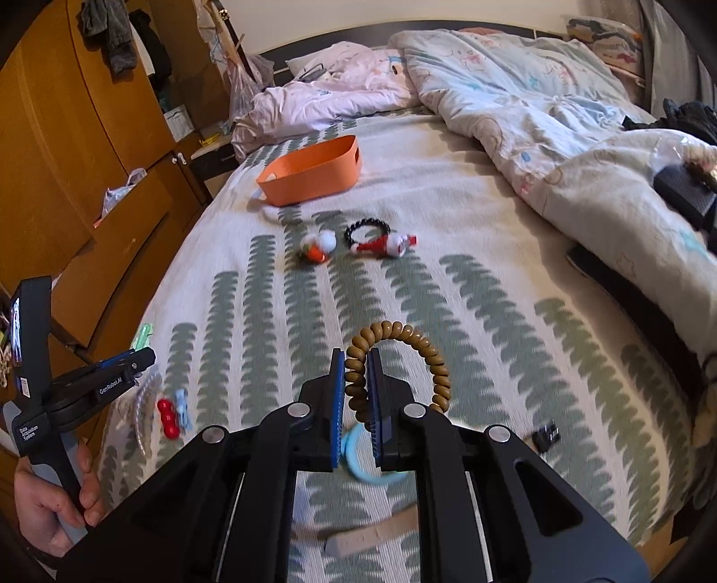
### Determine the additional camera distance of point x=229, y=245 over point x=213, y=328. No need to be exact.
12 centimetres

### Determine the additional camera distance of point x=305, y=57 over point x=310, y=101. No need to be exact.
29 centimetres

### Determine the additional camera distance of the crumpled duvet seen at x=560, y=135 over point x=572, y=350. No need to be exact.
14 centimetres

